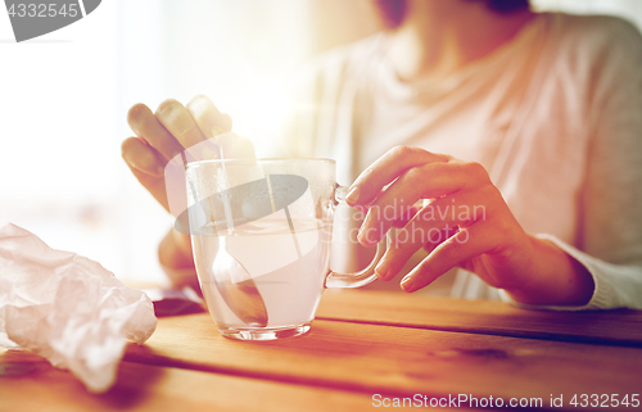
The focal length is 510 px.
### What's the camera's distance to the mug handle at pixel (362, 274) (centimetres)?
30.5 cm.

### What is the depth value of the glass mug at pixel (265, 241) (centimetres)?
27.3 cm.

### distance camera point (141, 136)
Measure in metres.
0.343 m.

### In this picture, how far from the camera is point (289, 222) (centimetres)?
27.9 cm.

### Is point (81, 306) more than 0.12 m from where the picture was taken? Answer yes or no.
Yes.

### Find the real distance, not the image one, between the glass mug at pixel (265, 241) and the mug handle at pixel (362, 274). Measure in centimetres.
6.7 cm.

